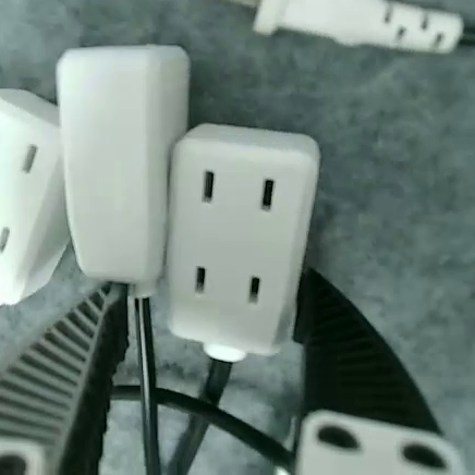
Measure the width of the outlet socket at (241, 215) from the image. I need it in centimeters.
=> Roughly 3.3 centimeters
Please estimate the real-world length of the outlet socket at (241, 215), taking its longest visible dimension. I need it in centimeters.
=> Roughly 6.4 centimeters
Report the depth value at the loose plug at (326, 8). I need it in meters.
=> Roughly 0.121 meters
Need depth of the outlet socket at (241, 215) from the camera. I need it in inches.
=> Roughly 4.6 inches
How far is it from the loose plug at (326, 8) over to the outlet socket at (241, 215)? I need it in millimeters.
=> Roughly 55 millimeters
